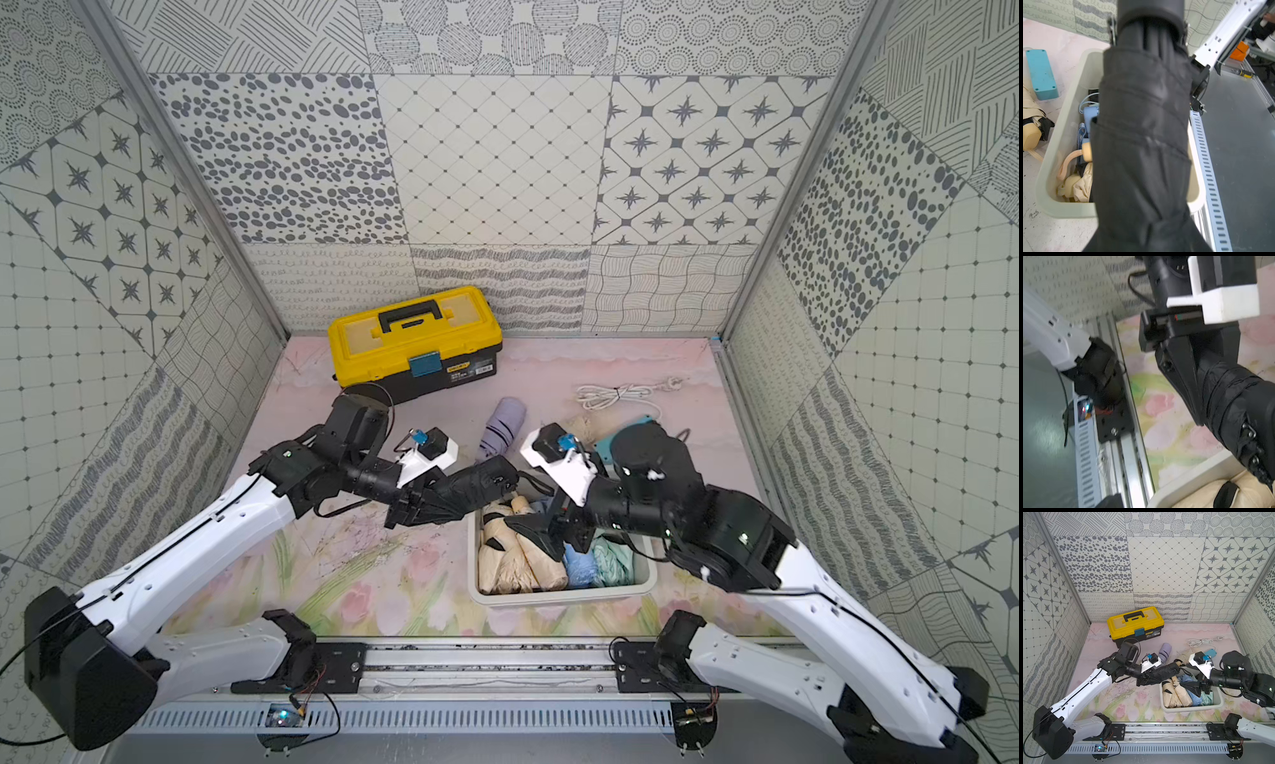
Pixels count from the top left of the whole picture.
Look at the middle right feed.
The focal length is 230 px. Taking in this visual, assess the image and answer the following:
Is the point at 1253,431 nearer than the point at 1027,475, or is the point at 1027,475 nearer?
the point at 1253,431

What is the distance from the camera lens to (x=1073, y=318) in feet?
2.590

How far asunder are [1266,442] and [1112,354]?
41.8cm

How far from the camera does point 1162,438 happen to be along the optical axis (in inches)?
19.22

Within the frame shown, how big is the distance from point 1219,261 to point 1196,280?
2.5 cm

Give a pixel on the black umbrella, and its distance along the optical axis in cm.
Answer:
[1236, 404], 14.3 cm

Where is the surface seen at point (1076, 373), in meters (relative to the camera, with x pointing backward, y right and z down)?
(-0.470, -0.119, -0.016)

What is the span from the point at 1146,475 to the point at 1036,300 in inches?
12.83

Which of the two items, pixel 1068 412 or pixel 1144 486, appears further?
pixel 1068 412

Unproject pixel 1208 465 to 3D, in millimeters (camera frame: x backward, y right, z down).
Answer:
(-281, 73, 95)

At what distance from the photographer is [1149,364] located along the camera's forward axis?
61.5 cm

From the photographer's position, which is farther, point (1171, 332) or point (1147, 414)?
point (1147, 414)

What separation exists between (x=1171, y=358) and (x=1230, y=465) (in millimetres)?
173

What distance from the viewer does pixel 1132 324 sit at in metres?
0.731

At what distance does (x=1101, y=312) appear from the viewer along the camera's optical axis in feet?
2.586

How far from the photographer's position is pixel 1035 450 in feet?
1.889

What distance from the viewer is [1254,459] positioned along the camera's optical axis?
0.128 metres

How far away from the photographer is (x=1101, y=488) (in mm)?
475
